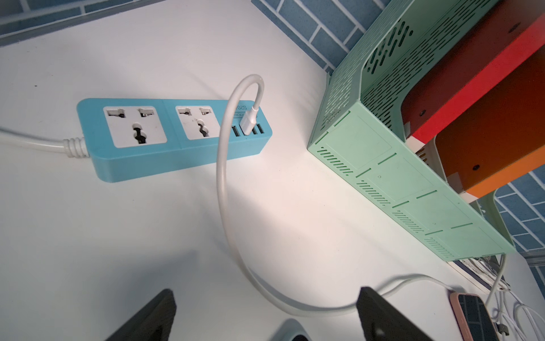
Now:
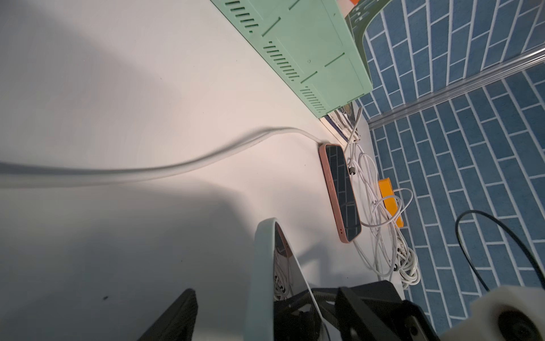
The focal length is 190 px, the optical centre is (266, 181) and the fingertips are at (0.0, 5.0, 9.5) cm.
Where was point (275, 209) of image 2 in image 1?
out of view
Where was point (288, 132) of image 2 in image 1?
[416, 280]
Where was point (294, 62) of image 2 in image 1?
[419, 222]
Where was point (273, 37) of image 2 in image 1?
[401, 208]
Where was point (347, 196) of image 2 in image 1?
out of view
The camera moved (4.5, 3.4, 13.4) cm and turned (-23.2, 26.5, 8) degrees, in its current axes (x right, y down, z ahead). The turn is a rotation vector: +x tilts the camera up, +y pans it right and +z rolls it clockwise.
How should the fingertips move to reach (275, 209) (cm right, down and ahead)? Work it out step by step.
Same point in image 1: out of view, so can't triangulate
Estimated depth ≈ 18.2 cm
Right of the camera ≈ 0.9 cm
Down from the camera ≈ 2.5 cm
From the fingertips = (right, down, depth) − fingertips = (0.9, 2.5, 18.2) − (0.0, 5.0, 9.5) = (0.9, -2.5, 8.7) cm
If I closed now, would that point be between the fingertips? no
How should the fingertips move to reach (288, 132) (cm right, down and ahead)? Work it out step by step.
Same point in image 1: (416, 280)
Lens distortion: small, but non-square pixels can throw off triangulation
Estimated depth ≈ 22.9 cm
Right of the camera ≈ 2.6 cm
Down from the camera ≈ -5.6 cm
From the fingertips = (right, down, depth) − fingertips = (2.6, -5.6, 22.9) − (0.0, 5.0, 9.5) = (2.6, -10.6, 13.4) cm
If I closed now, would that point be between the fingertips? no
